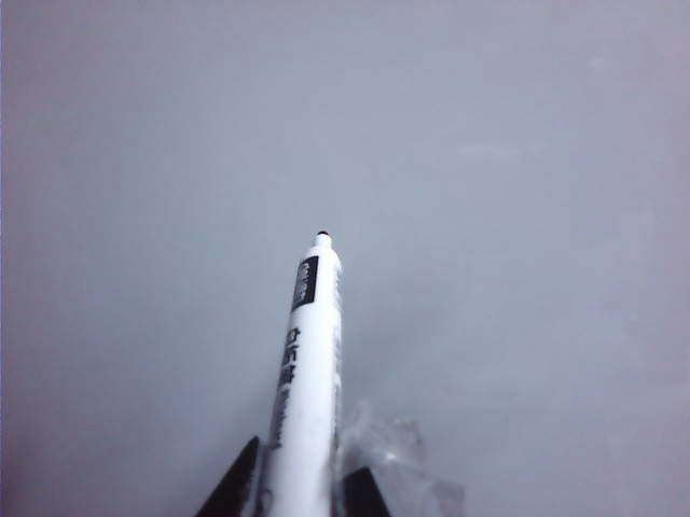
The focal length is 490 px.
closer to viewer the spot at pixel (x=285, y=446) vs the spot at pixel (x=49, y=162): spot at pixel (x=285, y=446)
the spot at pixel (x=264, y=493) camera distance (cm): 8.1
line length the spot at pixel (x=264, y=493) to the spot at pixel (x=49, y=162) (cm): 32.6
